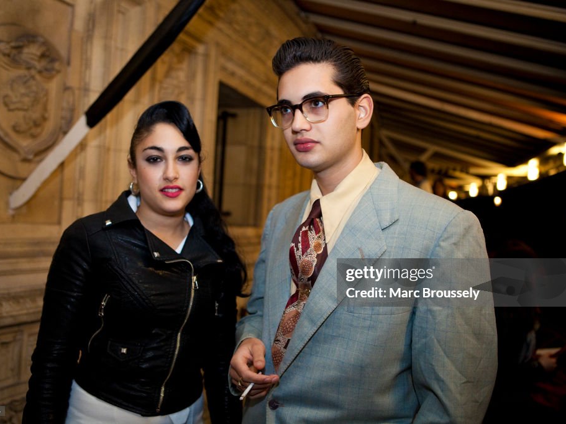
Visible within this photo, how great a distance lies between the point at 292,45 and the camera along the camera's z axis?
5.31 feet

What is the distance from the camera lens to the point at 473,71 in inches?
259

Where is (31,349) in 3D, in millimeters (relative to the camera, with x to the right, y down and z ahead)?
(-1509, 829, 2770)

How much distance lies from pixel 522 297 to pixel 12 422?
9.44 feet

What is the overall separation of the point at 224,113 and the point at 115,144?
10.7ft

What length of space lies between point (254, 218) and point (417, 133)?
307 inches

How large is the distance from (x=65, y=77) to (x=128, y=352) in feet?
7.06

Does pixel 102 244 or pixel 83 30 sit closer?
pixel 102 244

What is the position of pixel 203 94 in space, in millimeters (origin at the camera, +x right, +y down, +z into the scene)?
(-802, -1183, 4674)

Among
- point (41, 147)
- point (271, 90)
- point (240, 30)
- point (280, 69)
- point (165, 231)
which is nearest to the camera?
point (280, 69)

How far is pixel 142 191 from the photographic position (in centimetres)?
197

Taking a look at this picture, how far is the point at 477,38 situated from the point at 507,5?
4.14 feet

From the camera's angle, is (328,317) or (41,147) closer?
(328,317)

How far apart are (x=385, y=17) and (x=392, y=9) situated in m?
0.23

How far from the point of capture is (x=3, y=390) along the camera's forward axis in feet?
8.53

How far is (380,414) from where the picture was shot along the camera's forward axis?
1.44 metres

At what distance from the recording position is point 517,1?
433 centimetres

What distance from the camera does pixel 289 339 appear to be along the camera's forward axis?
1.58 meters

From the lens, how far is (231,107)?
6710 mm

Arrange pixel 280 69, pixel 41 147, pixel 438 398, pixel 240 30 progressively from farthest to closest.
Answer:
pixel 240 30 > pixel 41 147 > pixel 280 69 > pixel 438 398

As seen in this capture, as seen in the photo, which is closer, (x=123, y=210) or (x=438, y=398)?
(x=438, y=398)

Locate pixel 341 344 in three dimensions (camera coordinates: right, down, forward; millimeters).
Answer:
(180, 409, 1442)

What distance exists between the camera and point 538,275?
2330 millimetres
